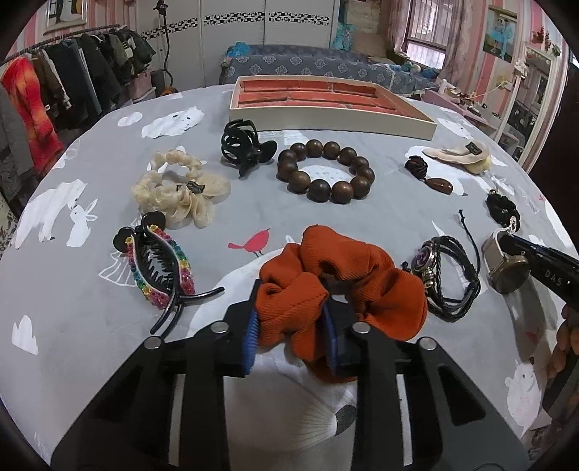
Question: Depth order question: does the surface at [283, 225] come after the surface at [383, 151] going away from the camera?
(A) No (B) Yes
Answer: (A) No

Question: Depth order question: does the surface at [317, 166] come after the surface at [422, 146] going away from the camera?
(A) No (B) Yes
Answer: (A) No

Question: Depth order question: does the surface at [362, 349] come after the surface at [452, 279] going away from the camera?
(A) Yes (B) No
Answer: (B) No

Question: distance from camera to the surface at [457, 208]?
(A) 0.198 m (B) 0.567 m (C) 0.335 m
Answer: (A) 0.198 m

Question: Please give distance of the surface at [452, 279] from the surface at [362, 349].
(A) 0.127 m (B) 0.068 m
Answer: (A) 0.127 m

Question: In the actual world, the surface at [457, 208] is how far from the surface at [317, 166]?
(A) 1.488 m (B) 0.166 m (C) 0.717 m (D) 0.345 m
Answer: (B) 0.166 m

